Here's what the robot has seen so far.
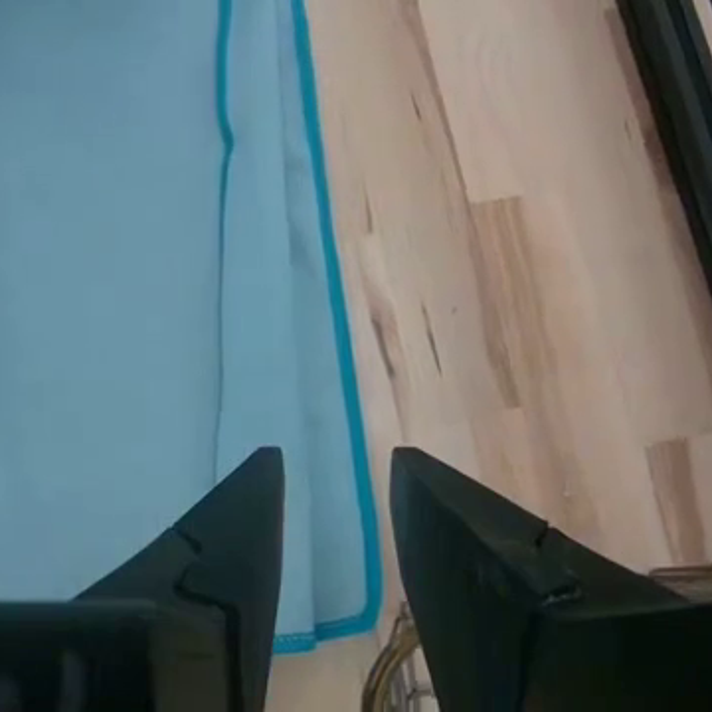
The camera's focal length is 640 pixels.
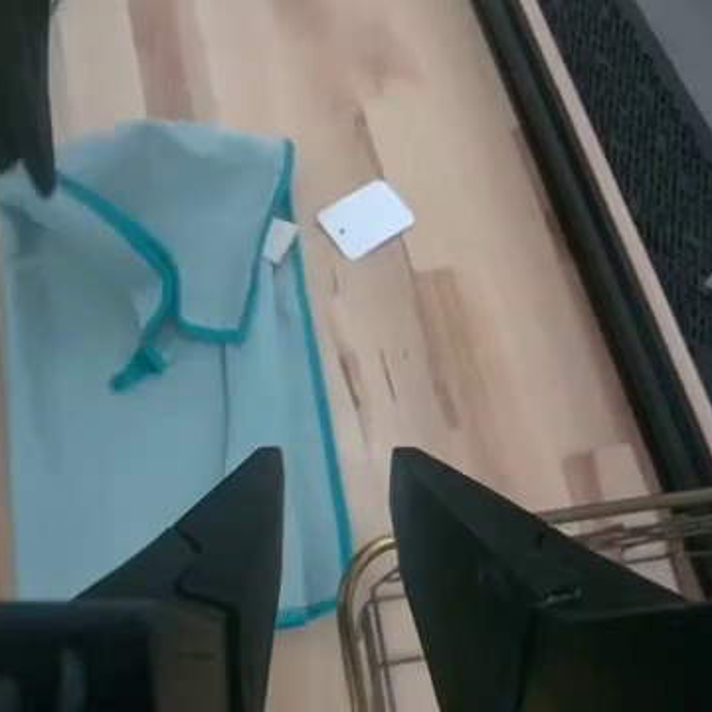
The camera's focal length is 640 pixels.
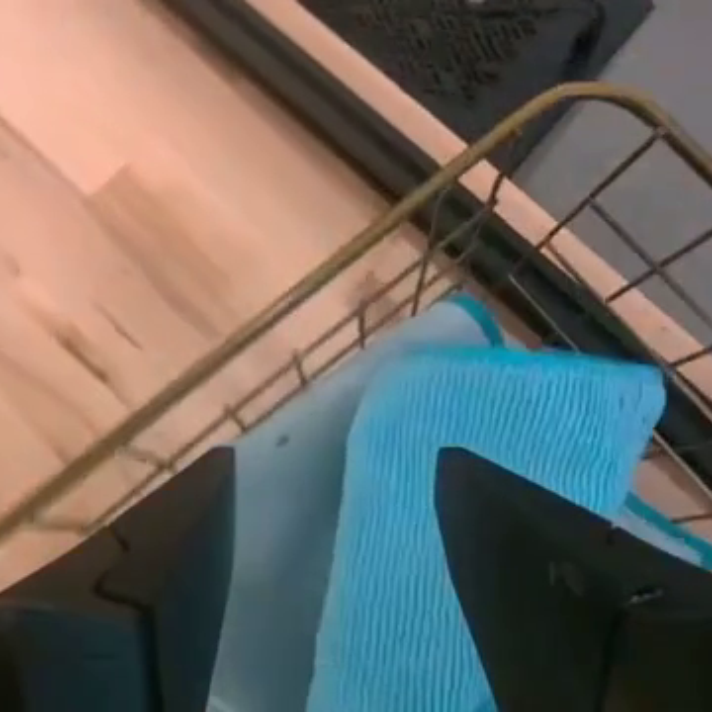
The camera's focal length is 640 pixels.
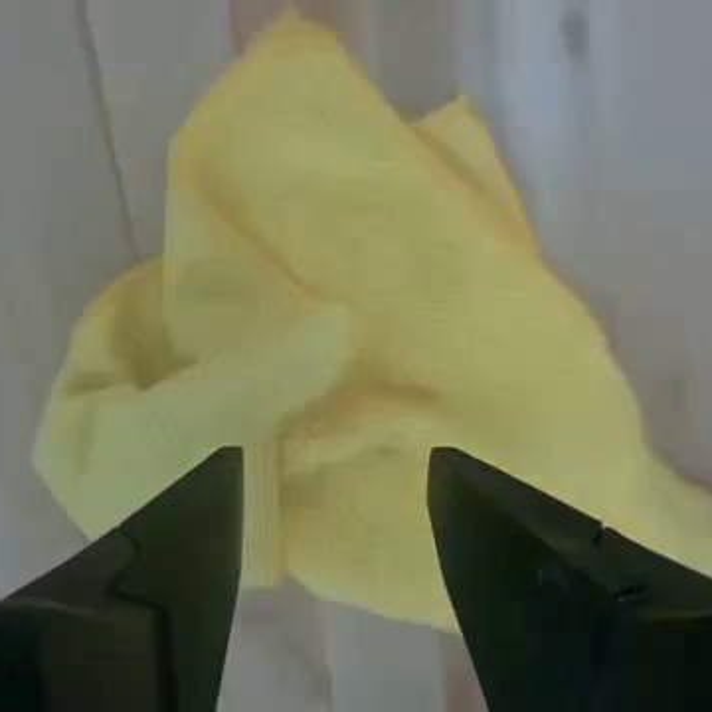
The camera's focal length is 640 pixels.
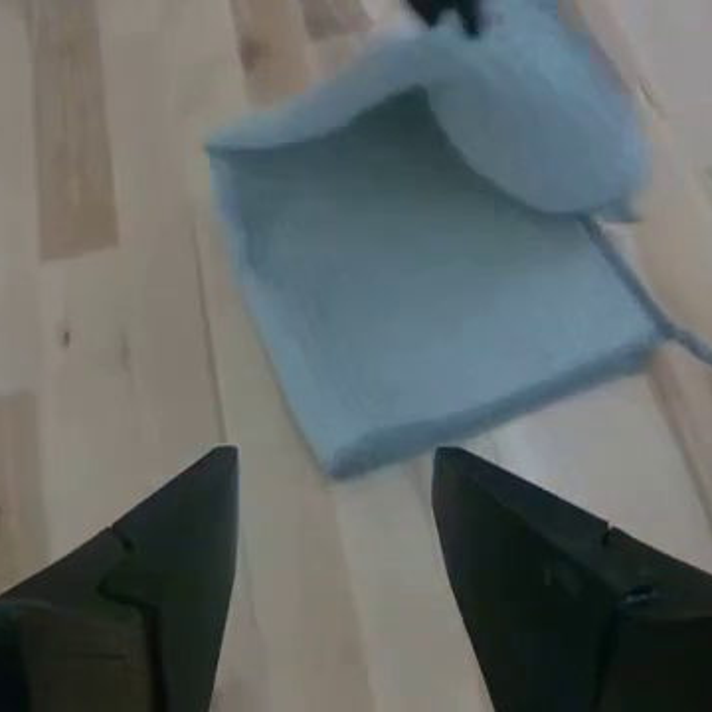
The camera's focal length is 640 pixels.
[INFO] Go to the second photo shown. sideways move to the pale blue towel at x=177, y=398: Left: 6.2 cm.
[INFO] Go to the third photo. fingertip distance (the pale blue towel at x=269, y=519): 8.8 cm.
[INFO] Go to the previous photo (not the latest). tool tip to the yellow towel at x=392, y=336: 10.3 cm.
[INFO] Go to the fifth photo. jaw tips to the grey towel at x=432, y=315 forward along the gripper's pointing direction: 21.1 cm.
